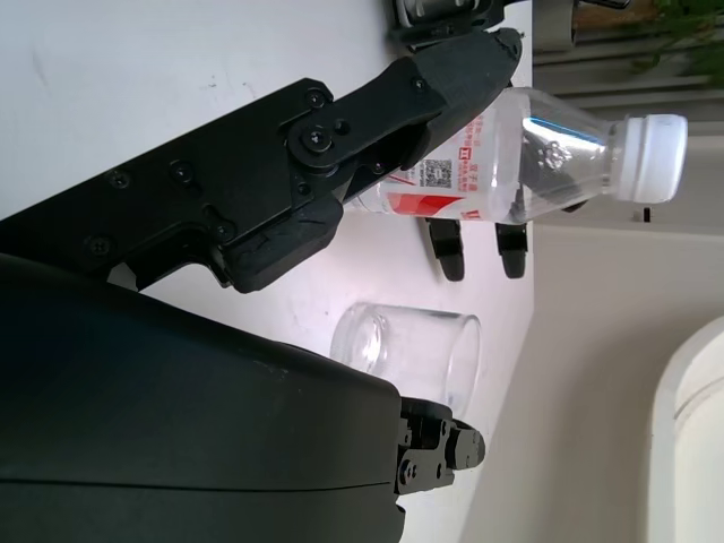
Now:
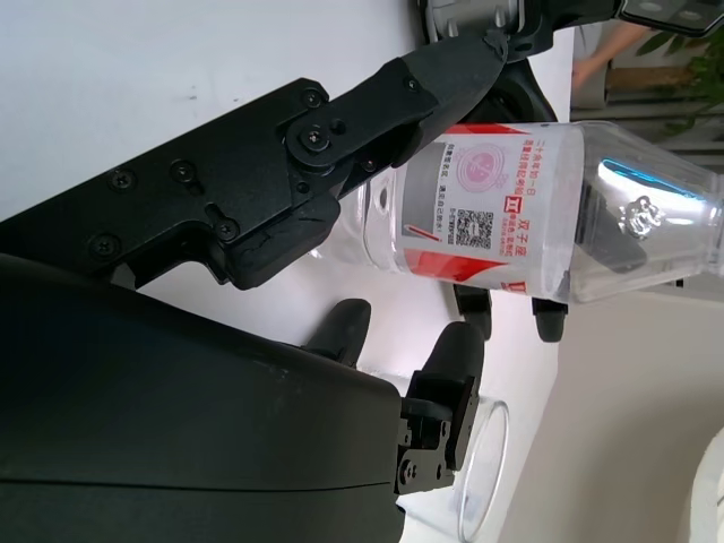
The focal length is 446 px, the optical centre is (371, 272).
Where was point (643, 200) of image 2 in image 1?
[554, 144]
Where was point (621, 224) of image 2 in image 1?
[540, 162]
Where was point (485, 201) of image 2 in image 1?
[445, 152]
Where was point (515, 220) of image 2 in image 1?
[467, 164]
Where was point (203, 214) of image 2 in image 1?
on the gripper
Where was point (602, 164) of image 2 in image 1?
[526, 120]
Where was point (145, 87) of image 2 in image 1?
[176, 80]
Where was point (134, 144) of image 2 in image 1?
[173, 126]
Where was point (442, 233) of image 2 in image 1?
[415, 179]
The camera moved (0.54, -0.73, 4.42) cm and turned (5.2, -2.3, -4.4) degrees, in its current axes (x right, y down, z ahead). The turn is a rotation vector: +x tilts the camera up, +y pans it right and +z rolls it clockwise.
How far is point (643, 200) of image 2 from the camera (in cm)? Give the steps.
In image 1: (554, 144)
Lens distortion: small
With the camera's turn undone = (554, 144) rotated by (-5.2, 2.3, 4.4) degrees = (579, 200)
Parallax in x = 579 - 643 = -64 px
Pixels from centre = 579 - 371 = 208 px
Depth = (focal length * move right - pixels from centre * move ahead) / parallax = (446 * 0.54 - 208 * 4.42) / (-64) = (240.84 - 919.36) / (-64) = -678.52 / (-64) = 10.6 cm
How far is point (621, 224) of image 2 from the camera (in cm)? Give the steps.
In image 1: (540, 162)
Lens distortion: small
With the camera's turn undone = (540, 162) rotated by (-5.2, 2.3, 4.4) degrees = (564, 217)
Parallax in x = 564 - 621 = -57 px
Pixels from centre = 564 - 371 = 193 px
Depth = (focal length * move right - pixels from centre * move ahead) / parallax = (446 * 0.54 - 193 * 4.42) / (-57) = (240.84 - 853.06) / (-57) = -612.22 / (-57) = 10.7 cm
